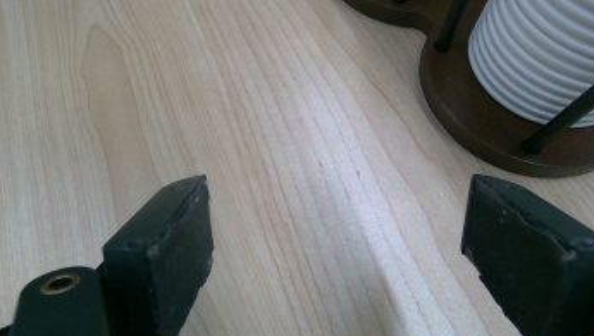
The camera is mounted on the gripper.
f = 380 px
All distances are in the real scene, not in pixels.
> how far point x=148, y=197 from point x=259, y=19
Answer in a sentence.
I get 11 centimetres.
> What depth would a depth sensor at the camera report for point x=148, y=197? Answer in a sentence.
It's 17 centimetres away.
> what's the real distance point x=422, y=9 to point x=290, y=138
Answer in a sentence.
I'd say 10 centimetres.
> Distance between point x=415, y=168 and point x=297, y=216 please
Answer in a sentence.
I get 6 centimetres.
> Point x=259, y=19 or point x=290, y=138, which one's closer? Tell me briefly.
Point x=290, y=138, by the look of it.
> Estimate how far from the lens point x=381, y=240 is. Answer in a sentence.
It's about 16 centimetres away.
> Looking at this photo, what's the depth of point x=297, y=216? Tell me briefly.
About 16 centimetres.
